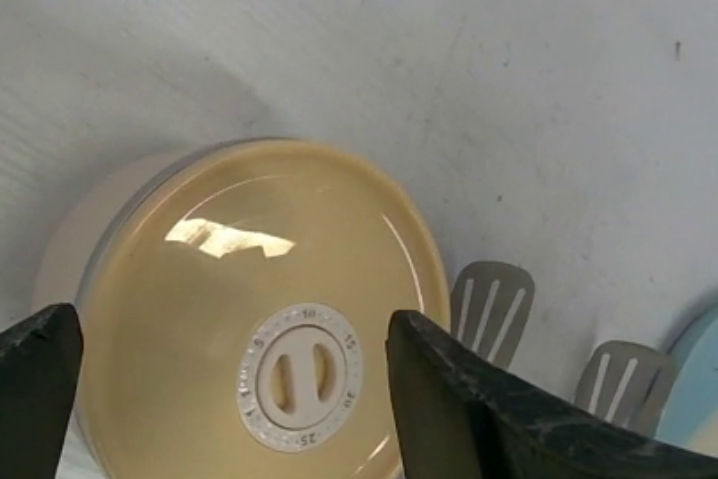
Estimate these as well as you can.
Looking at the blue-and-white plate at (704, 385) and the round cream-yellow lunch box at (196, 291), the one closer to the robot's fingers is the round cream-yellow lunch box.
